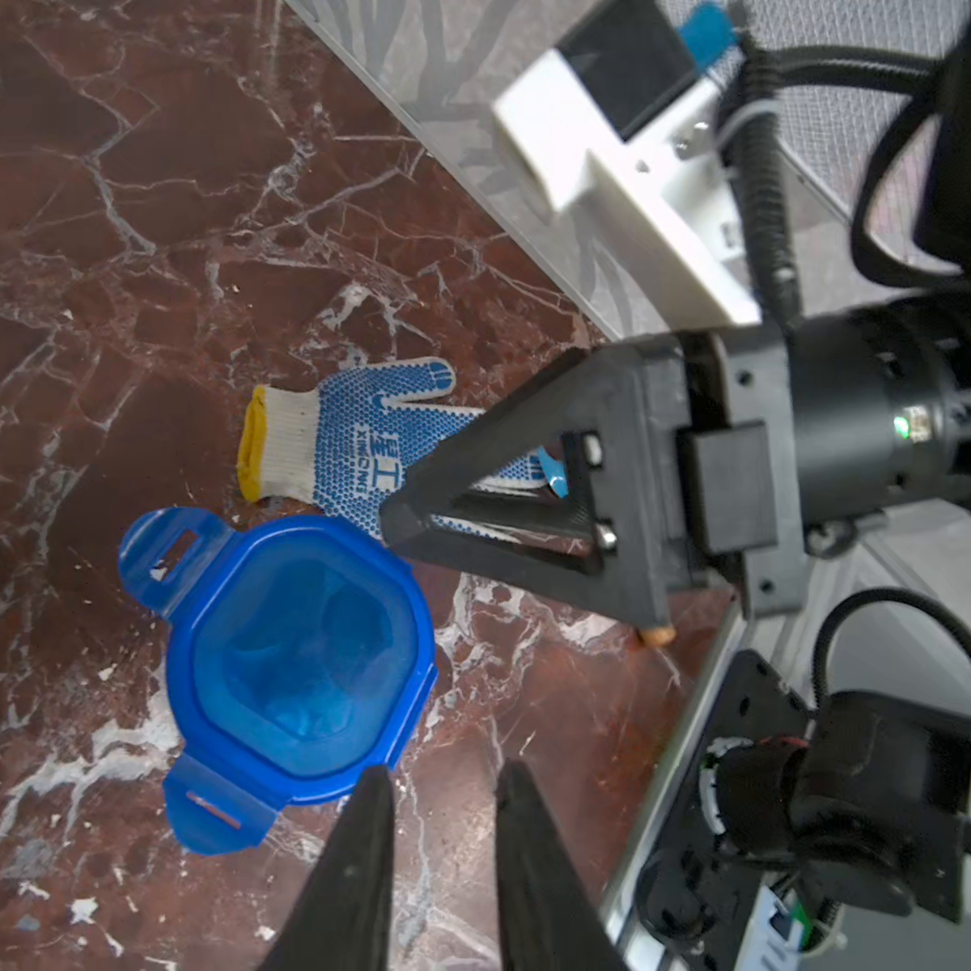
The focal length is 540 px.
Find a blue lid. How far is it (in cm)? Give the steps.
Position in the image: (303, 642)
Endpoints: (166, 686), (432, 634)
Size in the image = sqrt((432 - 166)^2 + (686 - 634)^2) = 271 px
Real size: about 8.4 cm
Distance from the camera = focal length * real size / size in the image = 540 * 8.4 / 271 = 16.7 cm
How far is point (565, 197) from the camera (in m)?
0.144
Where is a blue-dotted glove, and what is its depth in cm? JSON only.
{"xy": [336, 443], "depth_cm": 36.6}
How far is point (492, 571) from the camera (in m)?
0.154
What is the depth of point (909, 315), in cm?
14.8
